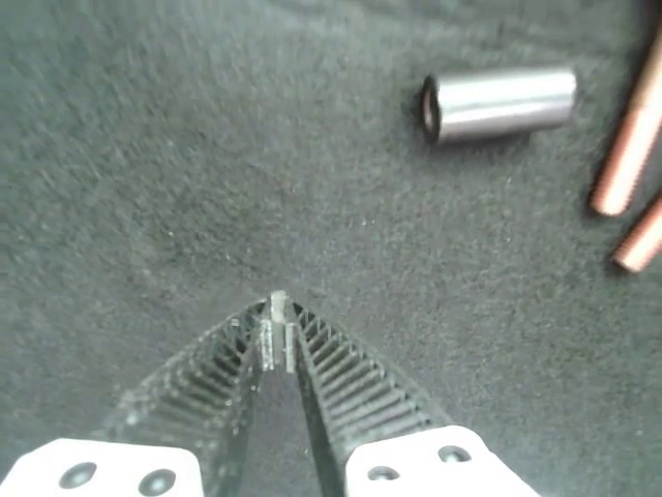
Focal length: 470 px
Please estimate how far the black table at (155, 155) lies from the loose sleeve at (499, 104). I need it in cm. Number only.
8.9
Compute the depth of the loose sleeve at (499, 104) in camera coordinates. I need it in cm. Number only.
11.4
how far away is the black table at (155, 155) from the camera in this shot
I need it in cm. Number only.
12.5
